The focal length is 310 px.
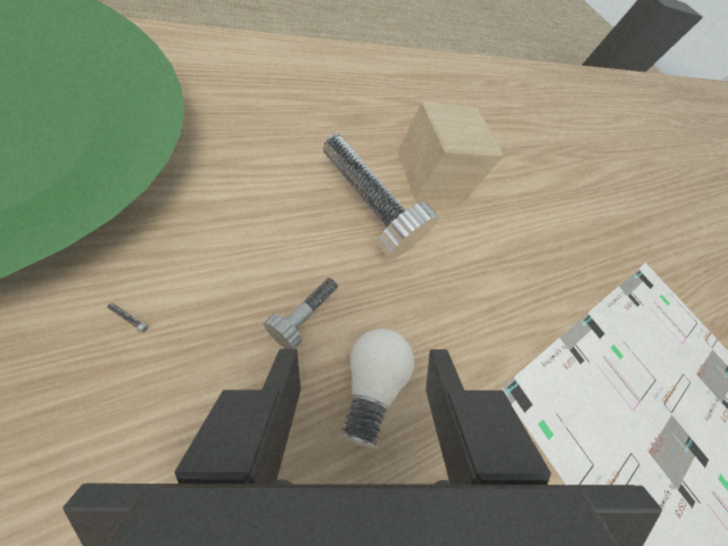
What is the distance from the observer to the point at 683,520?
170mm

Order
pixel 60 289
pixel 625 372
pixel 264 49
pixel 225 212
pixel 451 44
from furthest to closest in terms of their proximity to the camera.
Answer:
pixel 451 44
pixel 264 49
pixel 625 372
pixel 225 212
pixel 60 289

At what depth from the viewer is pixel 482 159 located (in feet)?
0.661

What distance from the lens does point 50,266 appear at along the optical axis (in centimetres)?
13.9

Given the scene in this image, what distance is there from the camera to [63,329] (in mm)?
129

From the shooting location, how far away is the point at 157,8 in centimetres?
139.5

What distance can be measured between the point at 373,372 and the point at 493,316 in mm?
103

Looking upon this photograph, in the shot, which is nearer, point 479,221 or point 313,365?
point 313,365

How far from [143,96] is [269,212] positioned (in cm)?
9.6

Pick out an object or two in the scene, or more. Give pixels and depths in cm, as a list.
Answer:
- block [447,151]: 18.7 cm
- bolt [287,328]: 13.7 cm
- bulb [375,382]: 13.1 cm

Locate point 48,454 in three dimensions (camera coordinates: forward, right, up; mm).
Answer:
(111, -114, -66)

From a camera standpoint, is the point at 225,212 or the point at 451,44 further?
the point at 451,44

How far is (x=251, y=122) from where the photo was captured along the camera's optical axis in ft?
0.703

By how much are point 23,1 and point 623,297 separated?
0.449 meters

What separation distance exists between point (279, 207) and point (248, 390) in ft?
0.397

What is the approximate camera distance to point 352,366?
0.463ft

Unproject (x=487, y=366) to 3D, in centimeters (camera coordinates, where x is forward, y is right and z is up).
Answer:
(17.9, 7.2, -5.5)

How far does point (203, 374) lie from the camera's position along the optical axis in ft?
0.448
